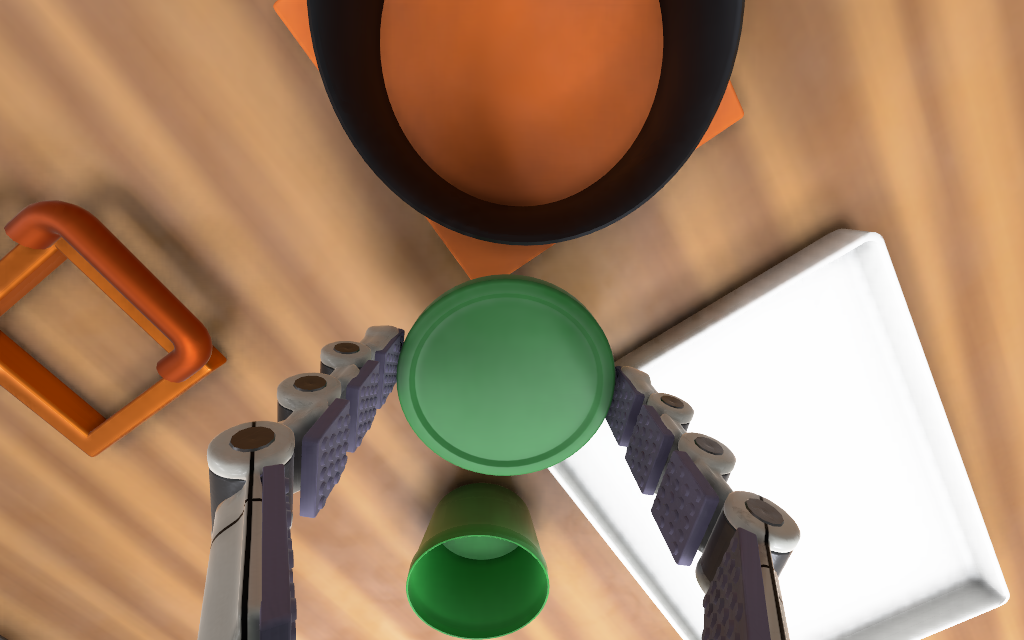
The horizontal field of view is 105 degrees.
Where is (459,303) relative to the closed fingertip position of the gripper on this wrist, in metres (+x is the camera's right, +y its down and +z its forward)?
(-0.017, -0.031, -0.007)

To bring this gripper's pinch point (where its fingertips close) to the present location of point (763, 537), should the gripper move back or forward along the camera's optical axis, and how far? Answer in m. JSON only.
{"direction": "back", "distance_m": 0.065}

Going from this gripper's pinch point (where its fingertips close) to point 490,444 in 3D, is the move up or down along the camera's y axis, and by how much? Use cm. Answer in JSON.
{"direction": "down", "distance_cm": 2.6}

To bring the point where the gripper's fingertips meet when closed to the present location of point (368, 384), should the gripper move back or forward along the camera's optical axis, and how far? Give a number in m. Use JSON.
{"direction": "back", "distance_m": 0.031}

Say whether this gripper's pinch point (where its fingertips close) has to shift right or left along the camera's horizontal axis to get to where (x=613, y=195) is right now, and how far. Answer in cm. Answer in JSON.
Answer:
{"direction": "right", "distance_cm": 4.5}

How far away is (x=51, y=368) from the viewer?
21.8cm

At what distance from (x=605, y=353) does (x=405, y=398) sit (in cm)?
7.8

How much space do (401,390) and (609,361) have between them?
80 mm

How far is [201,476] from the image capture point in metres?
0.243

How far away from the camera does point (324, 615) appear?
0.929ft

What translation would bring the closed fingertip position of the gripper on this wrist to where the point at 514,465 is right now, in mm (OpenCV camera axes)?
(3, 35, 16)

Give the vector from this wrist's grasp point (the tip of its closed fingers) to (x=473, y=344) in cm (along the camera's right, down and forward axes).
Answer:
(-1.3, -1.6, 0.0)

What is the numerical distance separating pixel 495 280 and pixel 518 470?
8.1cm

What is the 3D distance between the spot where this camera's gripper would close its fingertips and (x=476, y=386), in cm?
1.3

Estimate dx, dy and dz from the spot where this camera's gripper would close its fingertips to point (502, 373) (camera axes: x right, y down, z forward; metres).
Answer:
(-0.002, -0.005, 0.004)

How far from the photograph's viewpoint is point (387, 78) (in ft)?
0.566

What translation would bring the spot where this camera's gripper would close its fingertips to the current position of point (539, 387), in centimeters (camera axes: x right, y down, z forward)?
(1.2, 0.1, 0.6)

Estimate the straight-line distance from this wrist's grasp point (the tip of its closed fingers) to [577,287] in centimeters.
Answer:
8.5

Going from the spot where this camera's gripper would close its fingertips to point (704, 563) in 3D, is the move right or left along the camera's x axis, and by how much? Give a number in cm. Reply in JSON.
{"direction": "right", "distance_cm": 4.8}

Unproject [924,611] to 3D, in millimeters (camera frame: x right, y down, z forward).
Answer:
(297, 210, 284)
